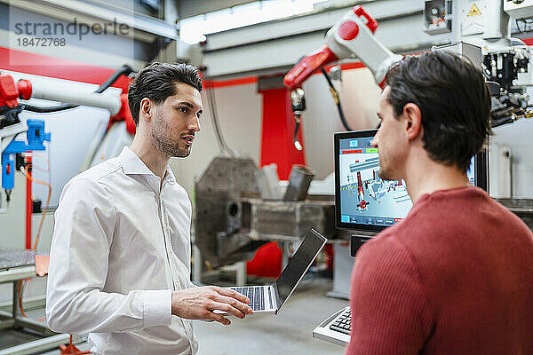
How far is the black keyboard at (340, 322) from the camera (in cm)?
130.3
